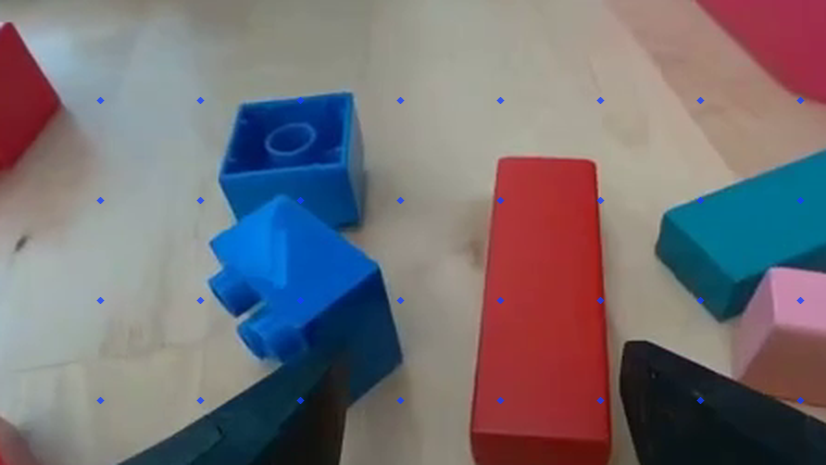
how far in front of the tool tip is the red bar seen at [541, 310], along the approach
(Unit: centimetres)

1.4 cm

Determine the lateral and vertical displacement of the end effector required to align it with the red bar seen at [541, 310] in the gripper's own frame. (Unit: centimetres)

1.2 cm to the right and 0.7 cm up

